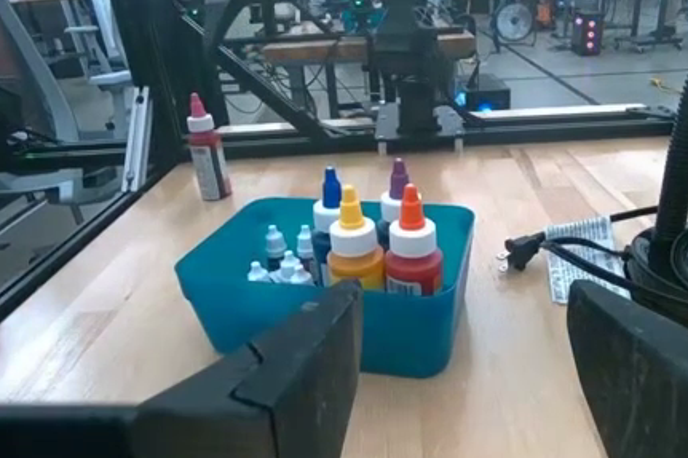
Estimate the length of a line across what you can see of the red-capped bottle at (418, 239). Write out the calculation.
True size ≈ 2.6 cm
Edges: (390, 239), (436, 239)
Size in the image = 436 - 390 = 46 px
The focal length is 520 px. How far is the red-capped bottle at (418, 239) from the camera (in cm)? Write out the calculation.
Distance = focal length * true size / size in the image = 520 * 2.6 / 46 = 29.4 cm
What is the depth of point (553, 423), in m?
0.29
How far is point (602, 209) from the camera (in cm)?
53.3
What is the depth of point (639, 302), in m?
0.38
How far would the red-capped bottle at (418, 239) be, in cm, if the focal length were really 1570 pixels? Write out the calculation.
Distance = focal length * true size / size in the image = 1570 * 2.6 / 46 = 88.7 cm
